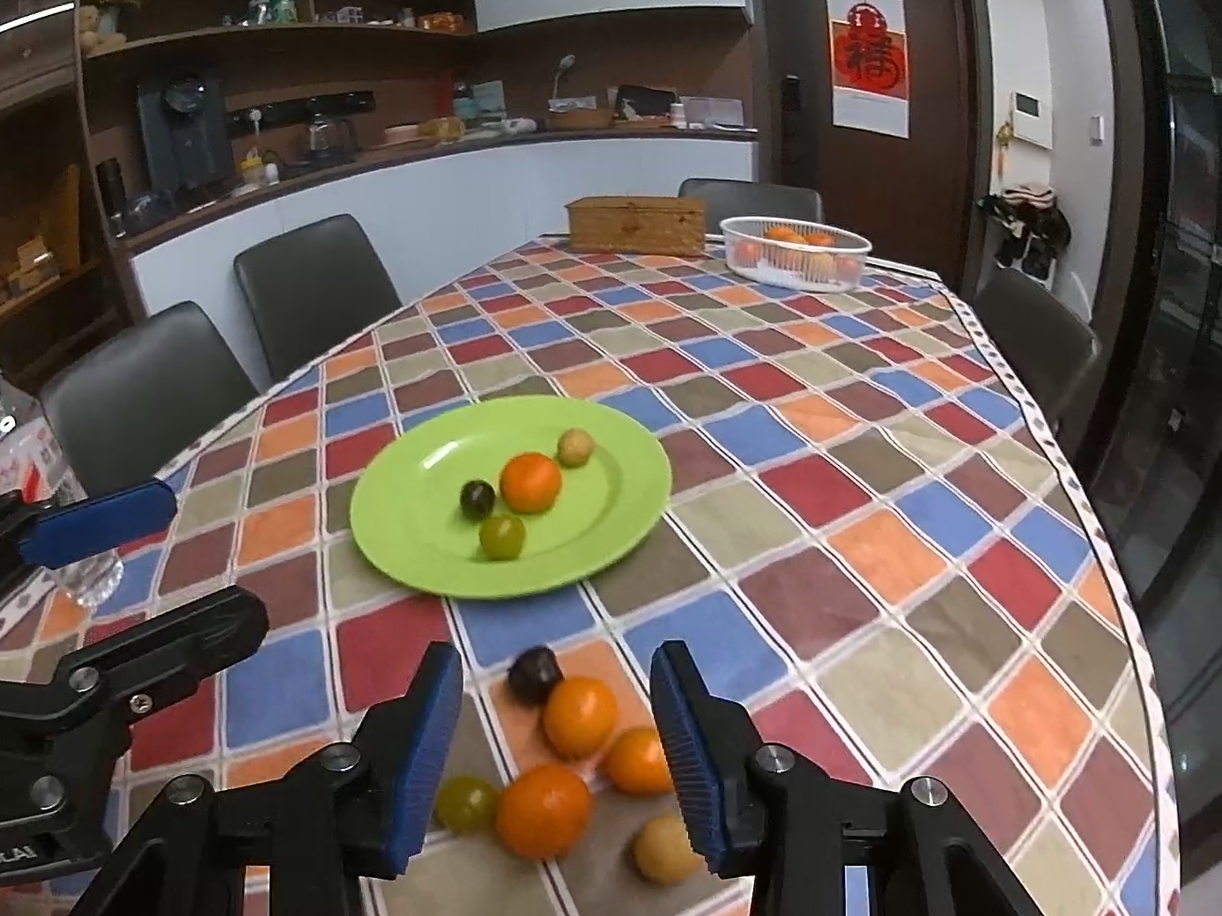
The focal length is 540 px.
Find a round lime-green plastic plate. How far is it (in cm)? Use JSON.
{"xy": [417, 519], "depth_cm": 36.5}
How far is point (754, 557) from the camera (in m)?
0.316
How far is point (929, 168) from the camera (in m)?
1.520
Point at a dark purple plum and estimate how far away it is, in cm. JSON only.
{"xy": [533, 673], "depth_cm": 24.4}
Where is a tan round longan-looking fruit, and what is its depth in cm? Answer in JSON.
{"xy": [668, 849], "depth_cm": 17.1}
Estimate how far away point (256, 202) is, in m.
0.925
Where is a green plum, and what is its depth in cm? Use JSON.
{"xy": [465, 802], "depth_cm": 19.4}
